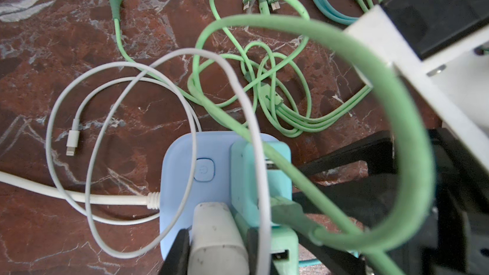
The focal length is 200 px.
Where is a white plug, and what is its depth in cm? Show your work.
Location: (216, 253)
Opposite edges: (189, 253), (247, 253)
Apparent size = 247 - 189 = 58 px
True size: about 2.1 cm
Distance from the camera = focal length * true size / apparent size = 200 * 2.1 / 58 = 7.2 cm
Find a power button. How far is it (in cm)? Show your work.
Location: (204, 169)
Opposite edges: (204, 158), (204, 181)
Apparent size = 181 - 158 = 23 px
True size: about 1.5 cm
Distance from the camera = focal length * true size / apparent size = 200 * 1.5 / 23 = 13.0 cm
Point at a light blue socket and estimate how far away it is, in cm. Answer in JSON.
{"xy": [181, 172], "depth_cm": 13.9}
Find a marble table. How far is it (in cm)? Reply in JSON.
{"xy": [0, 89], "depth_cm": 16.0}
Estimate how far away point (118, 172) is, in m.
0.166
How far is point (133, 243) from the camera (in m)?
0.163
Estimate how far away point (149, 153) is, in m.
0.170
